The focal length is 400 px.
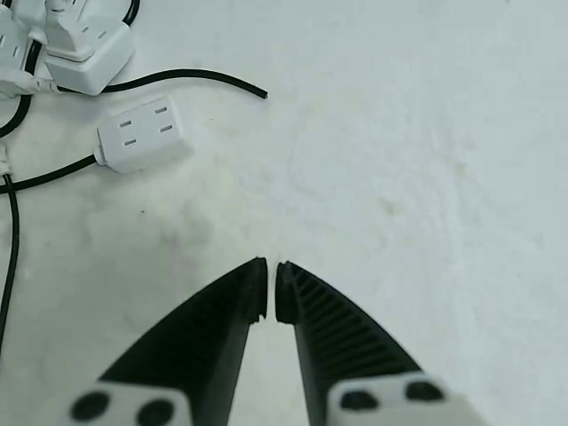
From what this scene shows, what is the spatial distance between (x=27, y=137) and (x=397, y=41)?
23.8 cm

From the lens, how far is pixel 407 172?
0.23 meters

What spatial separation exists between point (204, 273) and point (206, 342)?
0.13 meters

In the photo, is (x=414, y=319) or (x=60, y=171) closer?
(x=414, y=319)

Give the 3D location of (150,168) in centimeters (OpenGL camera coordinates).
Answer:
(-8.4, 2.7, -23.9)

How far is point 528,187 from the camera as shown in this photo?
225 mm

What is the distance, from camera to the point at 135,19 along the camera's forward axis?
10.46 inches

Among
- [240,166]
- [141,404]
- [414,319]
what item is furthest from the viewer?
[240,166]

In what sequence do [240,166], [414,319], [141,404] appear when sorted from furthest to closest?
[240,166] → [414,319] → [141,404]

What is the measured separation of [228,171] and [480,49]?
17.2cm

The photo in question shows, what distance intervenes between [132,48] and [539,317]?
0.928ft

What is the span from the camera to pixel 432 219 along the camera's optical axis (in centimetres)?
22.3

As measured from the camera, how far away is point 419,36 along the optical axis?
0.824 feet

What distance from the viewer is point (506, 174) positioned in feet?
0.74

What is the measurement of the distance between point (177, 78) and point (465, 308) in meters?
0.22

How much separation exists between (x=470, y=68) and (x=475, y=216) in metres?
0.09

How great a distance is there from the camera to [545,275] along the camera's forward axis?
0.21m

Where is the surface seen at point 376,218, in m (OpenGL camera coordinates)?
(0.048, -0.003, -0.225)

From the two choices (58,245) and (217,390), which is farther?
(58,245)

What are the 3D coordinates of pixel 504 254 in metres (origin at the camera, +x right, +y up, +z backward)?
(0.115, -0.022, -0.216)

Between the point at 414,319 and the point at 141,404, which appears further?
the point at 414,319

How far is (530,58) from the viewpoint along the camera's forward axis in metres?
0.24

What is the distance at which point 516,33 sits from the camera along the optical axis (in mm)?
248
